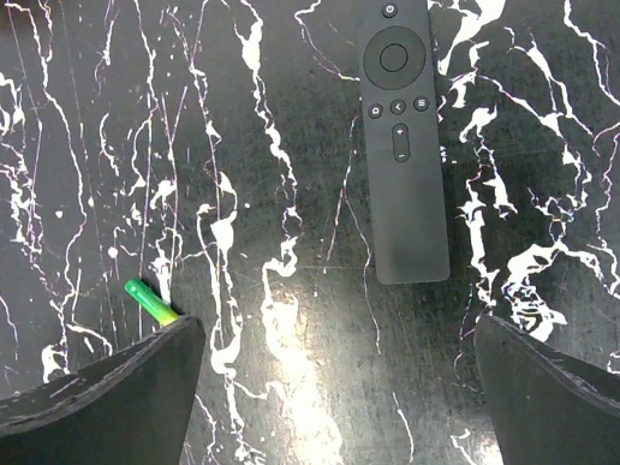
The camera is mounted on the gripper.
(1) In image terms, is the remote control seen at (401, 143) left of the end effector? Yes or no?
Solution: no
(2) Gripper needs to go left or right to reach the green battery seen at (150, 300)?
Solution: left
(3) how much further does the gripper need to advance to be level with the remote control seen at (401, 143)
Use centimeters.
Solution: 12.2 centimeters
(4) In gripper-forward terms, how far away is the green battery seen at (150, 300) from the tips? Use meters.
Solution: 0.089 meters
